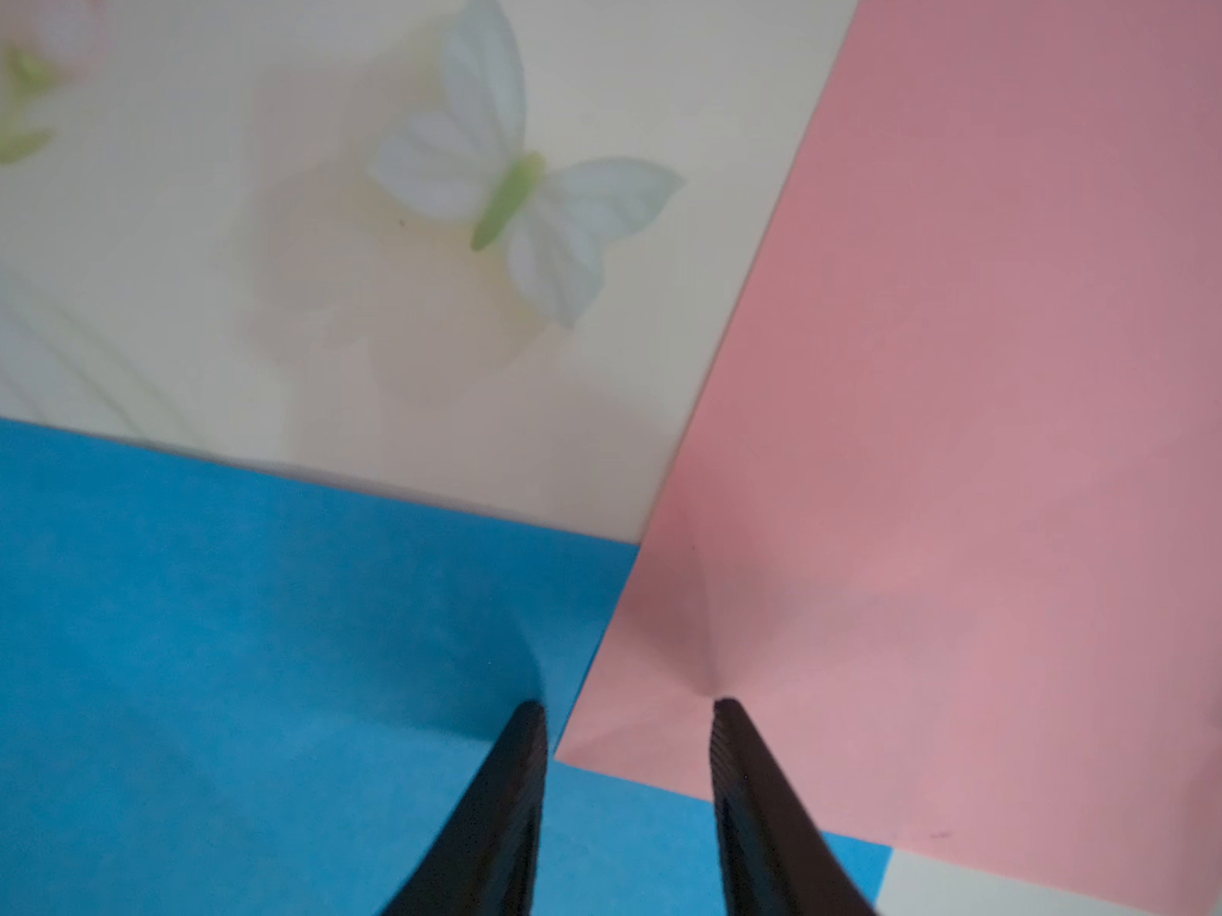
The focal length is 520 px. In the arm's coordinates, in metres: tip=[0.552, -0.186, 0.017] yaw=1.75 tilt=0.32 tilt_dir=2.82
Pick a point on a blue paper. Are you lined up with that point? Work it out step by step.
Blue paper: pixel (225, 666)
Spot straight below the gripper: (629, 703)
Error right in the image ≈ -0.069 m
Error up in the image ≈ 0.016 m
Image right, in the arm's axes = (cos(yaw), sin(yaw)) = (cos(1.75), sin(1.75)) = (-0.178, 0.984)
Image up, in the arm's axes = (-sin(yaw), cos(yaw)) = (-0.984, -0.178)
Move = error right * image right + error up * image up = -0.069 * (-0.178, 0.984) + 0.016 * (-0.984, -0.178) = (-0.003, -0.071) m
Goal = tip + move = (0.552, -0.186) + (-0.003, -0.071) = (0.549, -0.257) m
Distance to move = sqrt((-0.003)^2 + (-0.071)^2) = 0.071 m
Lined up (within 0.02 m)? 0.071 >= 0.02, so no
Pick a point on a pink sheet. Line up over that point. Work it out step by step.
Pink sheet: pixel (1017, 544)
Spot straight below the gripper: (629, 703)
Error right in the image ≈ 0.084 m
Error up in the image ≈ 0.024 m
Image right, in the arm's axes = (cos(yaw), sin(yaw)) = (cos(1.75), sin(1.75)) = (-0.178, 0.984)
Image up, in the arm's axes = (-sin(yaw), cos(yaw)) = (-0.984, -0.178)
Move = error right * image right + error up * image up = 0.084 * (-0.178, 0.984) + 0.024 * (-0.984, -0.178) = (-0.039, 0.078) m
Goal = tip + move = (0.552, -0.186) + (-0.039, 0.078) = (0.513, -0.108) m
Distance to move = sqrt((-0.039)^2 + 0.078^2) = 0.087 m
Already lined up (within 0.02 m)? 0.087 >= 0.02, so no
